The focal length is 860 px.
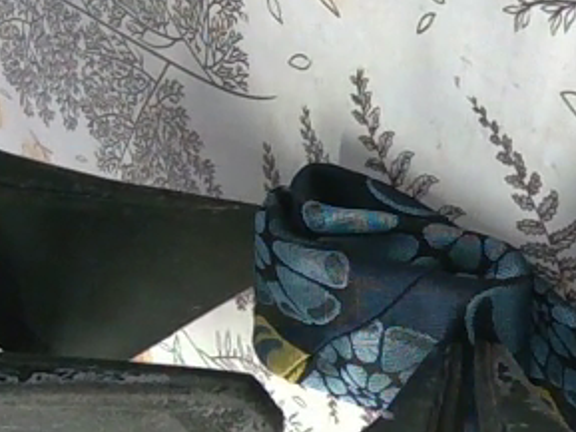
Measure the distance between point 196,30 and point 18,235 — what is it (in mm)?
59

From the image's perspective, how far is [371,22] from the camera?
15.9 cm

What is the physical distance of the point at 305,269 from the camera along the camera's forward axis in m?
0.157

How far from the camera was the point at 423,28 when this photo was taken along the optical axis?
0.149m

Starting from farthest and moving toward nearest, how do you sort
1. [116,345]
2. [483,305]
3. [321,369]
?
[116,345] > [321,369] > [483,305]

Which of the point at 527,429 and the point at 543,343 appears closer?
the point at 527,429

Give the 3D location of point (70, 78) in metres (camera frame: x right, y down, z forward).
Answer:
(-0.059, -0.038, 0.261)

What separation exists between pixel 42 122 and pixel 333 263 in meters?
0.160

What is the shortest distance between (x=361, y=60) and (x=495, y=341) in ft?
0.196

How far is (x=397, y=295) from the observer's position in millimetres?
144

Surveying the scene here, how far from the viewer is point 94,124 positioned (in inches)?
10.18

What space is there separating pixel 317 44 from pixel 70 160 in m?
0.128

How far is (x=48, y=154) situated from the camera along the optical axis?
0.290m

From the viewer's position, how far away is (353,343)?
0.153 m

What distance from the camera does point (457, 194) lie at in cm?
15.5

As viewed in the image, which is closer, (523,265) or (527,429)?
(527,429)

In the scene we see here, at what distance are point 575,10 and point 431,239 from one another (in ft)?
0.154

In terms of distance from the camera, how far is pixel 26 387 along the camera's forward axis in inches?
5.65

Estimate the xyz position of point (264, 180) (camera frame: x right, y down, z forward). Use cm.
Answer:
(-0.4, -0.8, 20.1)

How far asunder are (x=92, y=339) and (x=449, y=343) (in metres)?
0.098

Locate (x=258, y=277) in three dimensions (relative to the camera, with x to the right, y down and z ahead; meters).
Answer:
(-0.005, 0.012, 0.167)

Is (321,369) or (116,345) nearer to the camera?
(321,369)

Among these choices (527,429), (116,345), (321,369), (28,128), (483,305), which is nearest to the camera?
(527,429)
